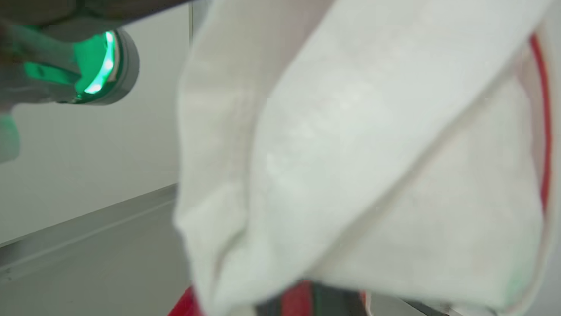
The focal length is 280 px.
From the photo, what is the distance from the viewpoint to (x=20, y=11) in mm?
84

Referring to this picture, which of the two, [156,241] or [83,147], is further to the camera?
[156,241]

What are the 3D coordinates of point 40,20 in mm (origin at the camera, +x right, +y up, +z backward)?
(-72, 41, -88)

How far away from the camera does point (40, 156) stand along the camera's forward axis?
0.660 meters

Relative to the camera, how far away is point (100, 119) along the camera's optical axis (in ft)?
2.368

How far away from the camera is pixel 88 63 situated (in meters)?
0.129

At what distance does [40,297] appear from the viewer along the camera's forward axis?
628 mm

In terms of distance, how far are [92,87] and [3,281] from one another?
848mm

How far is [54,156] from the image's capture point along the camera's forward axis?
0.680 metres

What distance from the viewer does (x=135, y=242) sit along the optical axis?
2.719ft

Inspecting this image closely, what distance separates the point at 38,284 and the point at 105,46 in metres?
0.814

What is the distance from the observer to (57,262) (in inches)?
28.80

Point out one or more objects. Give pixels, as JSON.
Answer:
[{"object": "white cuff", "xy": [372, 151]}]

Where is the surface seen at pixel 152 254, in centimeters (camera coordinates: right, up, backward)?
(-36.0, -27.3, -78.5)

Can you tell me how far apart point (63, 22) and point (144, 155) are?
0.809 metres

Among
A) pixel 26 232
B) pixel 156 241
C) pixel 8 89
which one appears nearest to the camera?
pixel 8 89

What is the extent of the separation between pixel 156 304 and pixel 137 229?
29.7 centimetres

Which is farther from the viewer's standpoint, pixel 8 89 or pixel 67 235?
pixel 67 235
